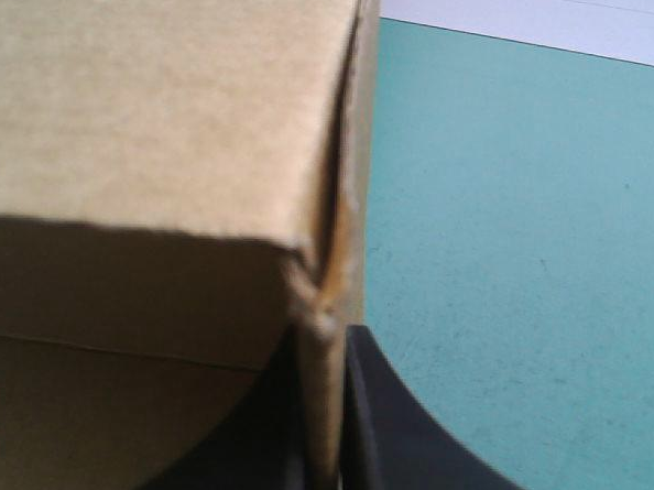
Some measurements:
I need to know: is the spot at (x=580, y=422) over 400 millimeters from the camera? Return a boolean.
False
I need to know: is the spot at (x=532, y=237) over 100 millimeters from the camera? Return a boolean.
True
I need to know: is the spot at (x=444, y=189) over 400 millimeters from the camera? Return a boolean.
False
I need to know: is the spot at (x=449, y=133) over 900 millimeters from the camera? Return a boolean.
False
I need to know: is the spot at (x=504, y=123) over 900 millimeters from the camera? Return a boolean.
False
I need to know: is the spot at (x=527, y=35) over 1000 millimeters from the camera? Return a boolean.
False
